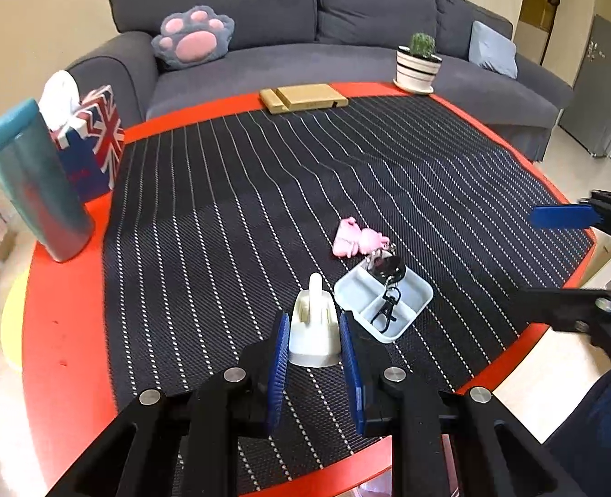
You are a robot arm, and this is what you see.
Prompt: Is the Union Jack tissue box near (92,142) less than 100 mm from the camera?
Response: No

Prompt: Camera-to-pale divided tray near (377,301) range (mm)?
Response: 179 mm

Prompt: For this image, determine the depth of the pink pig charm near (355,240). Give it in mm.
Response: 220 mm

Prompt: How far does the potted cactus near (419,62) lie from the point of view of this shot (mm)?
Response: 421 mm

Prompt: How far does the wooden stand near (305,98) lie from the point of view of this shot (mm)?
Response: 391 mm

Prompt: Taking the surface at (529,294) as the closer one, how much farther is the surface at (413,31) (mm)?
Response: 862 mm

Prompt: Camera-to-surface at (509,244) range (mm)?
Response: 239 mm

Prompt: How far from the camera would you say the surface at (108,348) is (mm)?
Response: 165 mm

